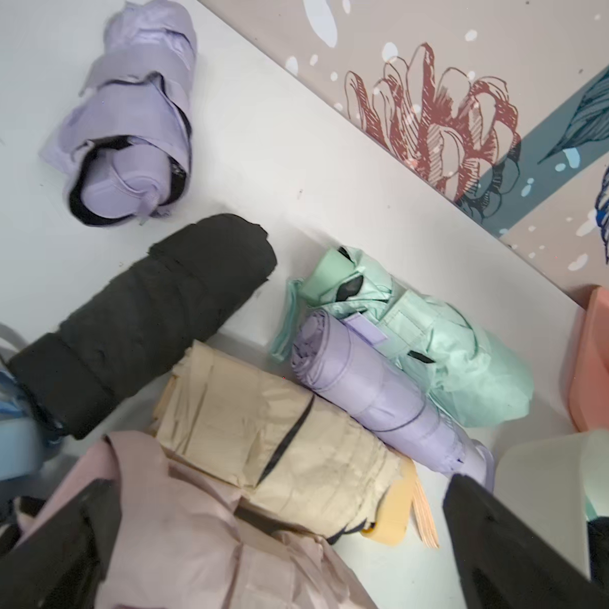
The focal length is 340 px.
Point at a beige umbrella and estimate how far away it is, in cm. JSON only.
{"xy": [276, 422], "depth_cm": 19.1}
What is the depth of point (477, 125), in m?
0.425
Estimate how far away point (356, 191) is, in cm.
37.3
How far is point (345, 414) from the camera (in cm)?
21.6
